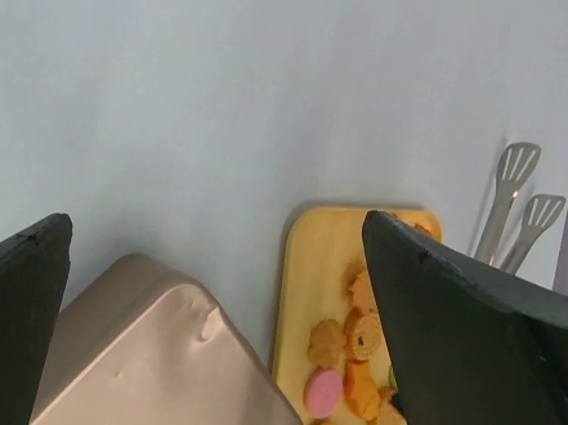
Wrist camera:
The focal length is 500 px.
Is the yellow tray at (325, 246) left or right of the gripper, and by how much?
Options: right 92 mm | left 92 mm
right 92 mm

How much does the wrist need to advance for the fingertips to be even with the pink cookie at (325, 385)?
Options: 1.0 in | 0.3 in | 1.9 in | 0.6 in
1.9 in

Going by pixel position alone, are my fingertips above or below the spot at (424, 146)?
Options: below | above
below

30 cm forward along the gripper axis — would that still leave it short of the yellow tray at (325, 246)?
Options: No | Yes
No

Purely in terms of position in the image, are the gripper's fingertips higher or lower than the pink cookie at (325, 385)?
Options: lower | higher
higher

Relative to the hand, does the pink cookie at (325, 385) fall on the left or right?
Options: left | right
right

